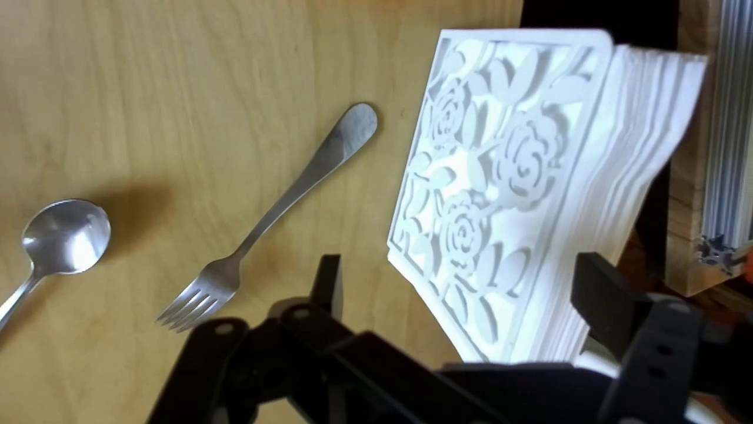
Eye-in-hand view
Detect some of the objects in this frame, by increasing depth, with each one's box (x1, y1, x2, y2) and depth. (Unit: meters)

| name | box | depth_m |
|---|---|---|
| white floral napkin holder | [388, 29, 689, 362] | 0.185 |
| silver spoon | [0, 199, 111, 331] | 0.252 |
| silver fork | [156, 103, 377, 332] | 0.287 |

